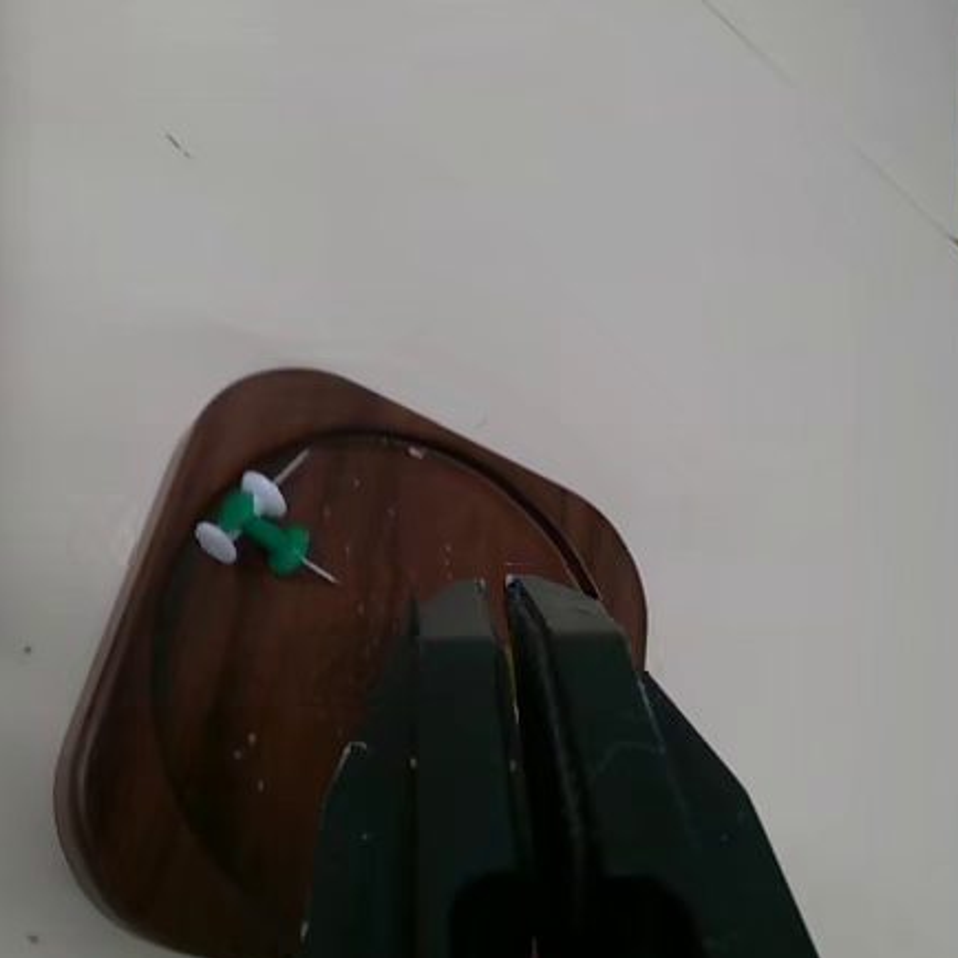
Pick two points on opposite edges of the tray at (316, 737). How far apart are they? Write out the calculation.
True size ≈ 9.6 cm
Endpoints: (208, 956), (465, 441)
Size in the image = √((465 − 208)² + (956 − 441)²) = 576 px
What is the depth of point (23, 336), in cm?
13.2
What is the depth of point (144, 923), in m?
0.110
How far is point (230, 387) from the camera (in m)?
0.140
